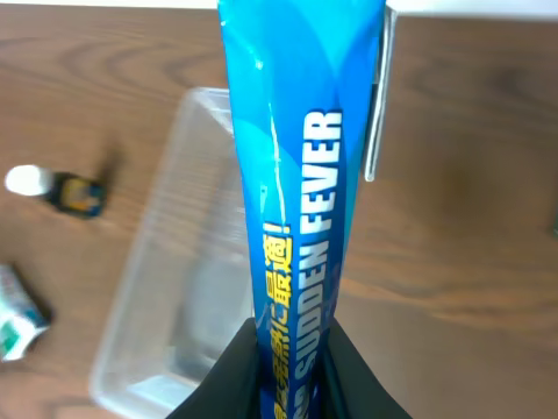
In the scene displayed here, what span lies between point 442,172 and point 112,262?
0.415 meters

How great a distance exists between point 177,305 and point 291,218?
420 mm

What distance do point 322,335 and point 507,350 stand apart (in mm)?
364

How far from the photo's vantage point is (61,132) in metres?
0.566

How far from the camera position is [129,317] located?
37.4 centimetres

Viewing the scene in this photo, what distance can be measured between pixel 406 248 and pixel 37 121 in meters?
0.567

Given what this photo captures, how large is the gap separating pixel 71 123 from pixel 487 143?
1.837ft

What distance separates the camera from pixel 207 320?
1.432 feet

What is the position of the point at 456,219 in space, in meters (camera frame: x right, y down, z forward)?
(0.186, 0.010, 0.389)

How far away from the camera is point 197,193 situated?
47.8 centimetres

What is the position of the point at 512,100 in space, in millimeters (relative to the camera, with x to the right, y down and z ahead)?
(254, -118, 400)

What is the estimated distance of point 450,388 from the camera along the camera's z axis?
0.356 m

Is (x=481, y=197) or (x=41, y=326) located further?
(x=41, y=326)

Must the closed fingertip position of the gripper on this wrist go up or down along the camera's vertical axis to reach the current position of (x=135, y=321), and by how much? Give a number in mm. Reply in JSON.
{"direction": "down", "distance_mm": 78}

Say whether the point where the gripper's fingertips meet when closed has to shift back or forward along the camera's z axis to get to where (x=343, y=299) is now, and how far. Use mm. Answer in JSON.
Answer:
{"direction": "forward", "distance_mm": 307}

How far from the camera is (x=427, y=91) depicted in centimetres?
42.8

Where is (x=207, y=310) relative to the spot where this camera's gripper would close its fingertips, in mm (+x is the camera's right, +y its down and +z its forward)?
(-85, 82, 344)

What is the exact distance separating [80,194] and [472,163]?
458mm

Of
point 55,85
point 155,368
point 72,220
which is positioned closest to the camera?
point 155,368

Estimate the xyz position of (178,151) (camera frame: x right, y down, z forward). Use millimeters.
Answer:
(-104, -60, 394)

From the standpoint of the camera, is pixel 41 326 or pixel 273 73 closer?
pixel 273 73

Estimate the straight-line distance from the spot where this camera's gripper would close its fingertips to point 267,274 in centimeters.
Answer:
3.7

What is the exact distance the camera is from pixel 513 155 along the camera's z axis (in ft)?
1.272

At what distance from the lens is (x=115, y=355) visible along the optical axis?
376 mm

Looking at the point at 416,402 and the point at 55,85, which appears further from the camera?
the point at 55,85

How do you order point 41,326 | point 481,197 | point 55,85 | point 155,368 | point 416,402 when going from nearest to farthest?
1. point 416,402
2. point 481,197
3. point 155,368
4. point 41,326
5. point 55,85

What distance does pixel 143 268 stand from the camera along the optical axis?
375 millimetres
